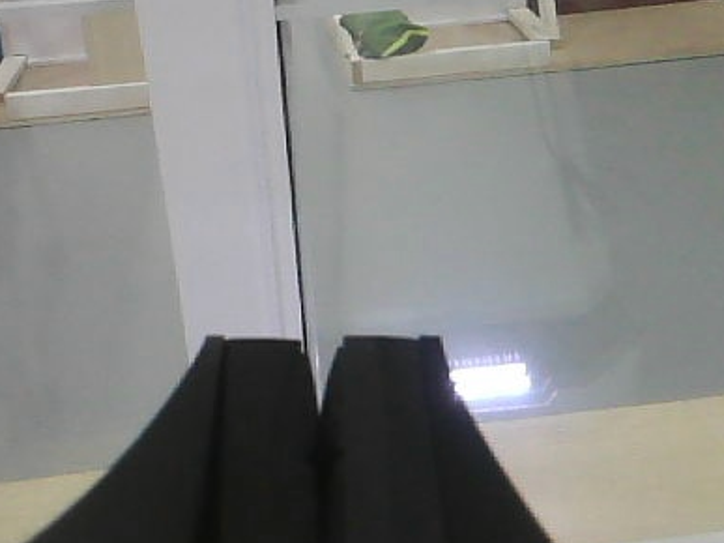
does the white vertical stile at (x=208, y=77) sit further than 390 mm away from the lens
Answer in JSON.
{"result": true}

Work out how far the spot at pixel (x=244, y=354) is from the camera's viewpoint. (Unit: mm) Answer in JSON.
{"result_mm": 110}

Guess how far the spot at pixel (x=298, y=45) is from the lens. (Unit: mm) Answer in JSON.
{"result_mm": 540}

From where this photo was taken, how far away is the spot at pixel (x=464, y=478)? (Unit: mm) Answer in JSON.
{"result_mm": 91}

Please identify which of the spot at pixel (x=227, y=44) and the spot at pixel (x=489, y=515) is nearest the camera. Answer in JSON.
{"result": "spot at pixel (x=489, y=515)"}

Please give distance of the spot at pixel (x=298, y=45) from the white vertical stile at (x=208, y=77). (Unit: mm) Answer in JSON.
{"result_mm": 58}

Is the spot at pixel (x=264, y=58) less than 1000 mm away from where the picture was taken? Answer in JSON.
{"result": true}

